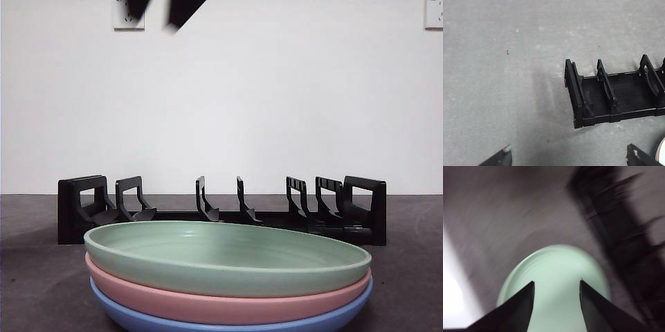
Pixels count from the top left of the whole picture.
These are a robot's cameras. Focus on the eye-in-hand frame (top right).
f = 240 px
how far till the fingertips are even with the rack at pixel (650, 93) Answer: 37.0 centimetres.
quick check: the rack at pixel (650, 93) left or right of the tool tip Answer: Right.
